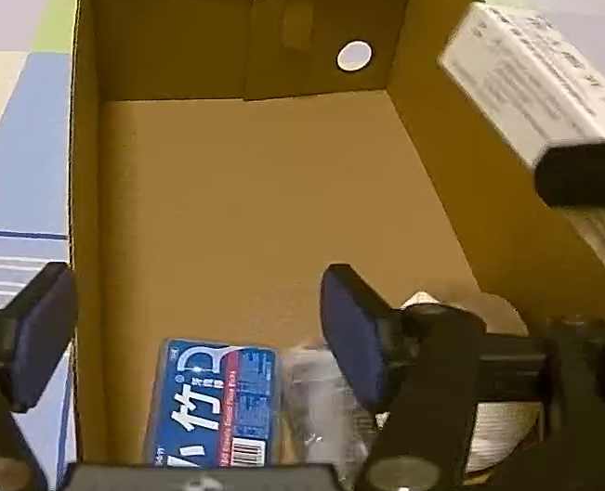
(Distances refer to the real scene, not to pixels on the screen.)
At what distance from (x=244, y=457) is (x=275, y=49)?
0.879 ft

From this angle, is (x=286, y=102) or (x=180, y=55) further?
(x=286, y=102)

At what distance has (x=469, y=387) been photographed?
0.086 metres

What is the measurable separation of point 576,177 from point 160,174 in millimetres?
289

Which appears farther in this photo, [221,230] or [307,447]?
[221,230]

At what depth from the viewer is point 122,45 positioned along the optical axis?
0.413 m

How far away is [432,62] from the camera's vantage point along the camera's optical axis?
16.40 inches

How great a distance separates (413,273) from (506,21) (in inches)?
8.01

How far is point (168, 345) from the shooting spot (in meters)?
0.301

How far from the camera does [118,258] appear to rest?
1.210ft

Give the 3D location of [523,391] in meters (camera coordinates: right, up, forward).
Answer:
(0.033, -0.022, 0.098)

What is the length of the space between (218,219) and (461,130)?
0.150 meters

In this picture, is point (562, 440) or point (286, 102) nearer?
point (562, 440)

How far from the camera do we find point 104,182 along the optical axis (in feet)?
1.313

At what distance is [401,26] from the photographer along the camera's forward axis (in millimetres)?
446

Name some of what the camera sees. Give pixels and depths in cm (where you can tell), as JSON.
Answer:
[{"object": "blue packet", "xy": [216, 398], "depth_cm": 28.9}, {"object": "open cardboard box", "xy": [248, 171], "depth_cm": 42.4}, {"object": "white carton", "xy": [573, 134]}]

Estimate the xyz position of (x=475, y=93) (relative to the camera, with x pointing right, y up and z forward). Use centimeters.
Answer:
(5.8, 4.9, 22.3)

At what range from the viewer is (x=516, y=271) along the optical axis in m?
0.349
